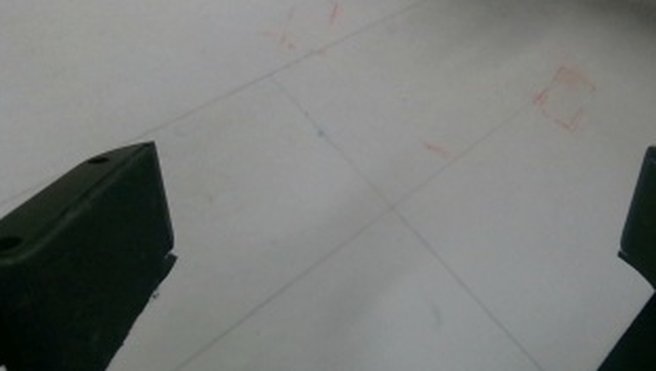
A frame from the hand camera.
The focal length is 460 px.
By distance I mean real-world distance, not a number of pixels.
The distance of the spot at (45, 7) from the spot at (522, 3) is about 272 millimeters.
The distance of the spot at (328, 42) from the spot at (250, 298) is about 144 millimeters.
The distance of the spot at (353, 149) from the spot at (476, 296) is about 87 millimeters.
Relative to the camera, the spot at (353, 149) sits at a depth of 217 millimeters.
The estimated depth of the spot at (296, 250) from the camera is 189 millimeters.
